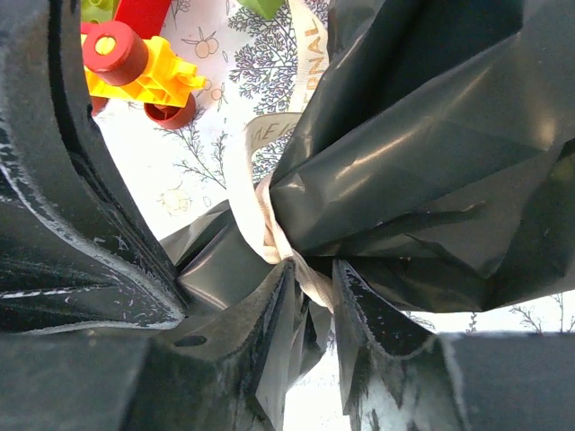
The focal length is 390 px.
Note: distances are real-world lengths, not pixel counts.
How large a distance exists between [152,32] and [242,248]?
15.9 cm

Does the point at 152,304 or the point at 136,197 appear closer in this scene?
the point at 152,304

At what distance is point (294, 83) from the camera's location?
0.707 feet

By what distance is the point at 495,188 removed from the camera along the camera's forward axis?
0.12 m

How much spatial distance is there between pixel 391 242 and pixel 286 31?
5.74 inches

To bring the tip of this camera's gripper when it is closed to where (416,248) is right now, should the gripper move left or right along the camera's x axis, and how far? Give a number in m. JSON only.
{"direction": "right", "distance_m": 0.037}

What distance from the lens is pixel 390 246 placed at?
13.8cm

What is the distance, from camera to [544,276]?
0.12 meters

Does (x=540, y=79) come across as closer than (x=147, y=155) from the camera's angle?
Yes

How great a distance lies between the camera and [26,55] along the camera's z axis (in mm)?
68

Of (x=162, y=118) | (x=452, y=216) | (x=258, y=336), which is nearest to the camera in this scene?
(x=258, y=336)

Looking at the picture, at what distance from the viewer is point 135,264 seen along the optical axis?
0.398 feet

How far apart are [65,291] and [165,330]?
0.155 ft

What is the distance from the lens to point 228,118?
228 mm

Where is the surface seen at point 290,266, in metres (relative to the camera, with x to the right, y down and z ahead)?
(0.001, 0.018, 0.136)

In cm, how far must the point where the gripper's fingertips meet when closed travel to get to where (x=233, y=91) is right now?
12.8

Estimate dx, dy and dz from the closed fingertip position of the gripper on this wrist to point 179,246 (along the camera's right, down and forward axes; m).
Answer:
(-0.058, -0.006, 0.029)

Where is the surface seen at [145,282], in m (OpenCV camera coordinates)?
(-0.045, 0.021, 0.127)

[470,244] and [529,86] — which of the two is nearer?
[529,86]

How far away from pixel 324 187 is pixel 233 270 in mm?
49

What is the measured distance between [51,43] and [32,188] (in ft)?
0.10

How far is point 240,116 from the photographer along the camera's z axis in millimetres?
226

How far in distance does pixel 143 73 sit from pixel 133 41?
0.048 feet

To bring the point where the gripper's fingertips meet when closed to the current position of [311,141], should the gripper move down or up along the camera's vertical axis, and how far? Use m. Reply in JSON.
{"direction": "up", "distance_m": 0.045}

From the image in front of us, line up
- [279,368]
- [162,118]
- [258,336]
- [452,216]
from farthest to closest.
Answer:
[162,118] → [452,216] → [279,368] → [258,336]

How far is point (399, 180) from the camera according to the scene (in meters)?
0.11

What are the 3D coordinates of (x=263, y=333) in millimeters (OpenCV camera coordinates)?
(-5, 25, 82)
